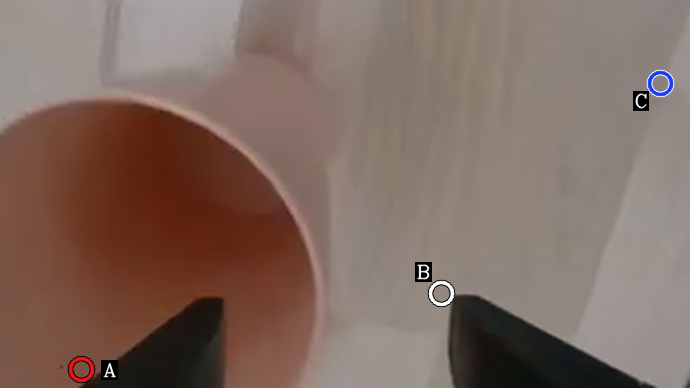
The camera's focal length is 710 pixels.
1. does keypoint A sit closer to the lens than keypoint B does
Yes
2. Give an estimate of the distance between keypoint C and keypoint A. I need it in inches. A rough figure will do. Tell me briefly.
The distance is about 8 inches.
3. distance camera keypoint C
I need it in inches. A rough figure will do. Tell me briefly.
Around 9 inches.
